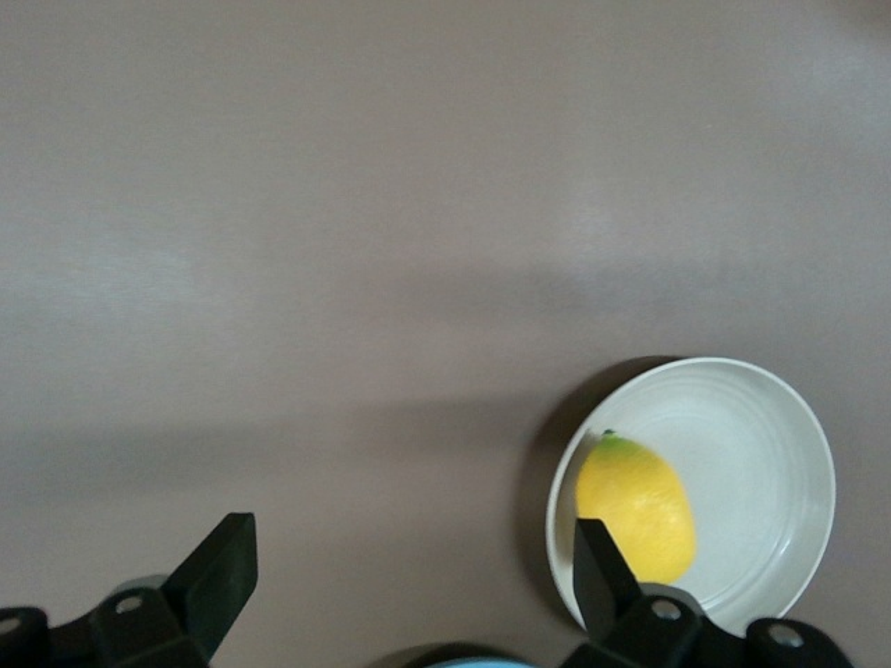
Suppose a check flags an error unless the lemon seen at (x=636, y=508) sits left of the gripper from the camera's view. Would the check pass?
no

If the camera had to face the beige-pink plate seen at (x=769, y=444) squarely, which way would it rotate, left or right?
right

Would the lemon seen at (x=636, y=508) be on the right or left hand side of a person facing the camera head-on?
left

